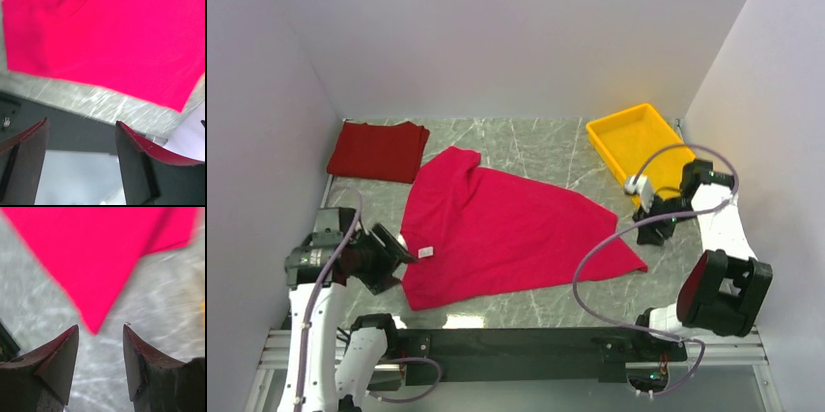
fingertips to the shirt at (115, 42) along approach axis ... 19.7 centimeters
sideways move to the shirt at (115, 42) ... 5.1 centimeters right
